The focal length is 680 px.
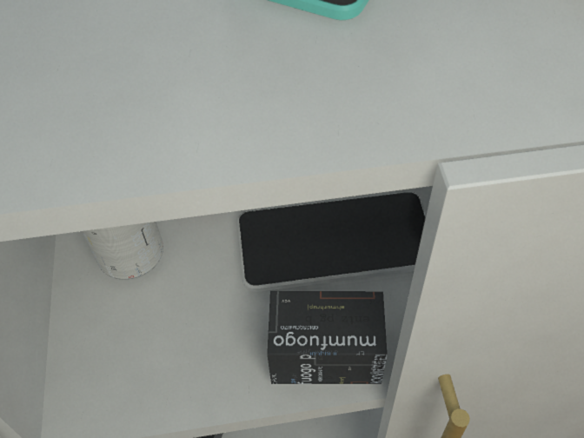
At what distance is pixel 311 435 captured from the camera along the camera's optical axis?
0.723 metres

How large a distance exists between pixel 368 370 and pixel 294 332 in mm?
59

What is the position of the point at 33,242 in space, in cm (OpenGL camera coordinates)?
(-19.0, -1.8, -51.1)

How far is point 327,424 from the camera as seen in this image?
2.394ft

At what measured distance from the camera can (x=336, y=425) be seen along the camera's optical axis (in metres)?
0.729

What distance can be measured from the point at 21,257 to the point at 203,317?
13.6 centimetres

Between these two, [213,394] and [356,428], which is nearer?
[213,394]

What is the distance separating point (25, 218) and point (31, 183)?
1.4cm

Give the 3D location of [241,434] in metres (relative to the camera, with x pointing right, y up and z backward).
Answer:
(-0.054, -0.229, -0.727)

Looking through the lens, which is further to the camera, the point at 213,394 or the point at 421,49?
the point at 213,394

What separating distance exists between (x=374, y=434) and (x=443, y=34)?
20.24 inches

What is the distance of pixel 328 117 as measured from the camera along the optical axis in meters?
0.286

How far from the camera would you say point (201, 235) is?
56.5 cm

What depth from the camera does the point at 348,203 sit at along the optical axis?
57.0cm

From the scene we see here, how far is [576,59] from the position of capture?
0.303m

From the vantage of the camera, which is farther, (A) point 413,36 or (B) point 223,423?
(B) point 223,423

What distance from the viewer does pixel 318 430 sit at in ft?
2.382
